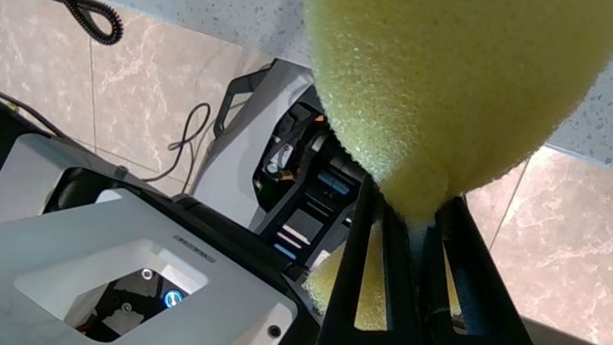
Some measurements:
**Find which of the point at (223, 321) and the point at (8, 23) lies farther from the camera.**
The point at (8, 23).

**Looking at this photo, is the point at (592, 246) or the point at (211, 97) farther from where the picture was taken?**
The point at (211, 97).

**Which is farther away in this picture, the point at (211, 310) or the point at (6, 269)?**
The point at (211, 310).

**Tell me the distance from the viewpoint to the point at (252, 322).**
Roughly 373 millimetres.

